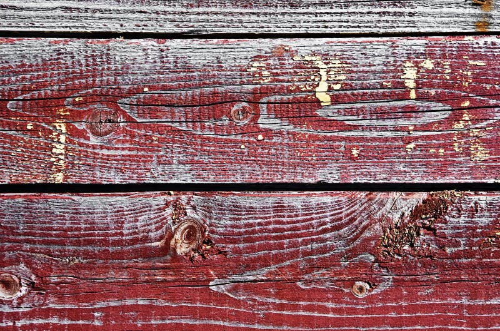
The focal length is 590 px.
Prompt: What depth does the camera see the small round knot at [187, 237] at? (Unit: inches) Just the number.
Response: 28.1

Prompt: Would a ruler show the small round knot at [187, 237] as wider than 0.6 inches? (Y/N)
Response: Y

